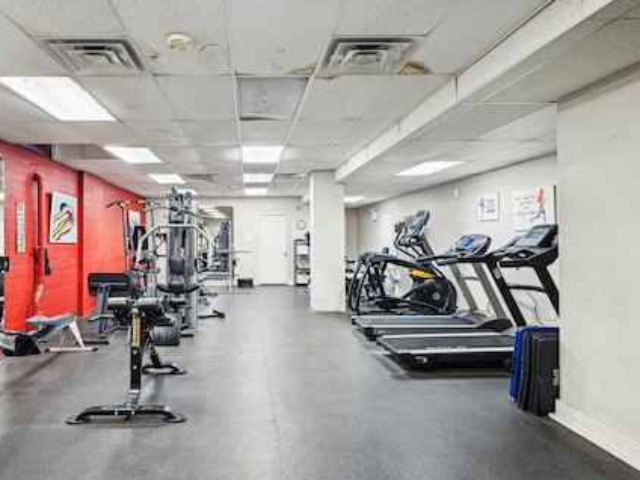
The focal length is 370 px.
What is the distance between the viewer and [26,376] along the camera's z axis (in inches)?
119

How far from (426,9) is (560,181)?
156 cm

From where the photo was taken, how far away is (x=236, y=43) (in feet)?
7.20

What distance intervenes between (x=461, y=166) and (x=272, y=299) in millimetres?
4357

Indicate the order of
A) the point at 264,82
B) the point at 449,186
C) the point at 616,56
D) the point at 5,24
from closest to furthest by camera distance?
1. the point at 5,24
2. the point at 616,56
3. the point at 264,82
4. the point at 449,186

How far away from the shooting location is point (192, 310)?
4975 mm

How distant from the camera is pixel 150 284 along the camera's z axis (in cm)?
369

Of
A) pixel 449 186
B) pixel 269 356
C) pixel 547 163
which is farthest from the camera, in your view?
pixel 449 186

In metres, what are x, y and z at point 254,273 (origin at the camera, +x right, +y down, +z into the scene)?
(-1.93, 0.95, 10.24)

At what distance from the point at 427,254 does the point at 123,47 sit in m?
5.26

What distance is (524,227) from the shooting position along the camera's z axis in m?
5.81

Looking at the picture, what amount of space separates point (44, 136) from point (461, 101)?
4032 mm

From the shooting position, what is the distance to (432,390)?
3.35 metres

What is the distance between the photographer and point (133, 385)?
8.45 ft

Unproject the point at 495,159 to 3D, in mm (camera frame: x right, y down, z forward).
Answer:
(2255, -1078, 5533)

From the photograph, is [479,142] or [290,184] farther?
[290,184]

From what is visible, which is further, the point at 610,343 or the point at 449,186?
the point at 449,186

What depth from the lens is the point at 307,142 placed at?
4.61 metres

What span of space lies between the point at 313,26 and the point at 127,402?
2733mm

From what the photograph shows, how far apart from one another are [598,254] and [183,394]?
3.04 m

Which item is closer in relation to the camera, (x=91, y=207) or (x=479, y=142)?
(x=479, y=142)

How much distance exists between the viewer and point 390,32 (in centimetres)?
227

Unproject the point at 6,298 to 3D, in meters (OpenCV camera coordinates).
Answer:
(-3.56, 0.66, 3.66)
